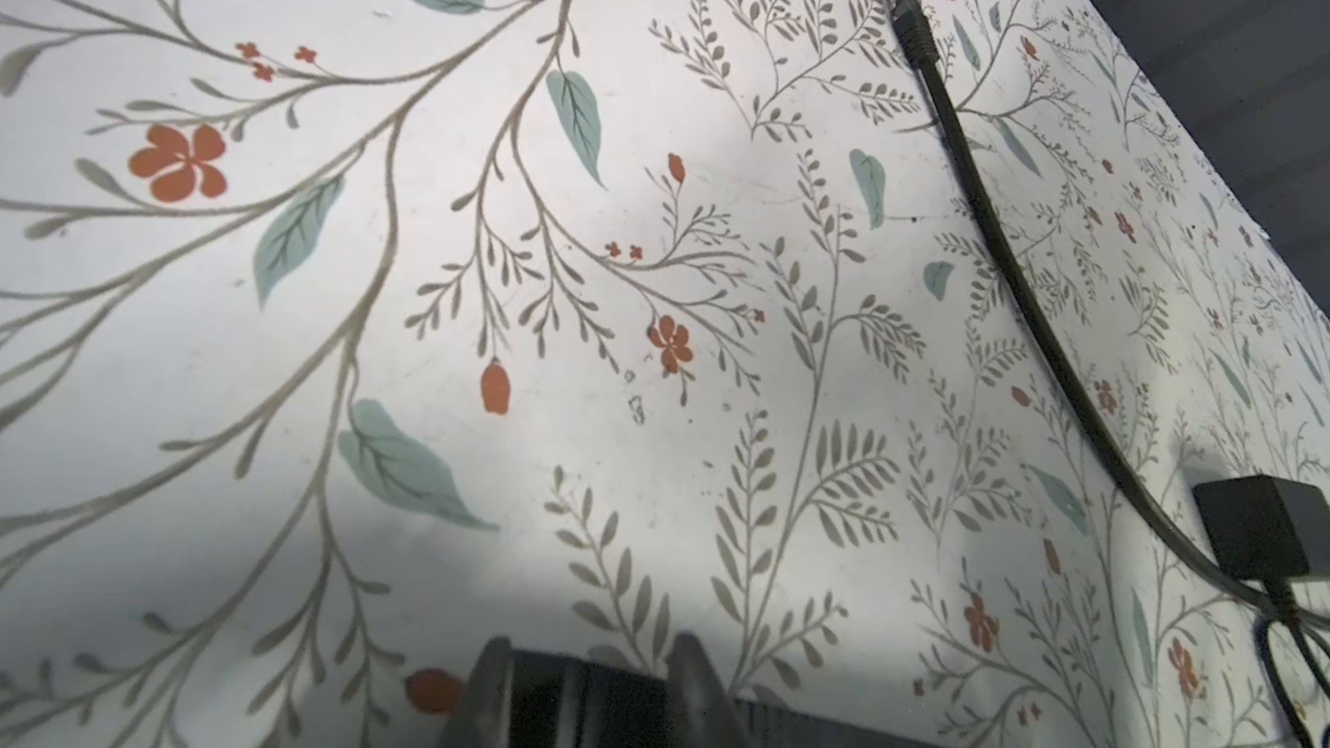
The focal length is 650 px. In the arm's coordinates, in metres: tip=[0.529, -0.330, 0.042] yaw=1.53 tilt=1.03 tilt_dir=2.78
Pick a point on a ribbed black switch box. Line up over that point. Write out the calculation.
Ribbed black switch box: at (1269, 523)
Spot straight below the gripper: (517, 678)
Error right in the image ≈ 0.298 m
Error up in the image ≈ 0.045 m
Image right, in the arm's axes = (cos(yaw), sin(yaw)) = (cos(1.53), sin(1.53)) = (0.041, 0.999)
Image up, in the arm's axes = (-sin(yaw), cos(yaw)) = (-0.999, 0.041)
Move = error right * image right + error up * image up = 0.298 * (0.041, 0.999) + 0.045 * (-0.999, 0.041) = (-0.033, 0.300) m
Target = tip + move = (0.529, -0.330) + (-0.033, 0.300) = (0.496, -0.030) m
Distance to move = sqrt((-0.033)^2 + 0.300^2) = 0.302 m
Lined up before the move (within 0.02 m)? 0.302 >= 0.02, so no
